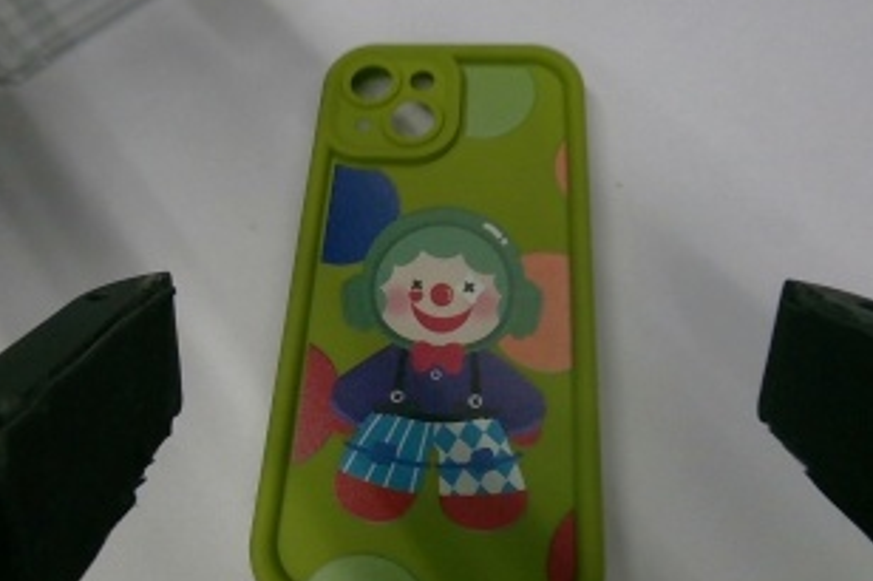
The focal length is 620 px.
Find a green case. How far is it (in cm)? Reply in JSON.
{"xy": [432, 488], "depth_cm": 13.5}
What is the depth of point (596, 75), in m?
0.19
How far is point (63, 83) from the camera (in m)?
0.21
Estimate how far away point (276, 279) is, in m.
0.17
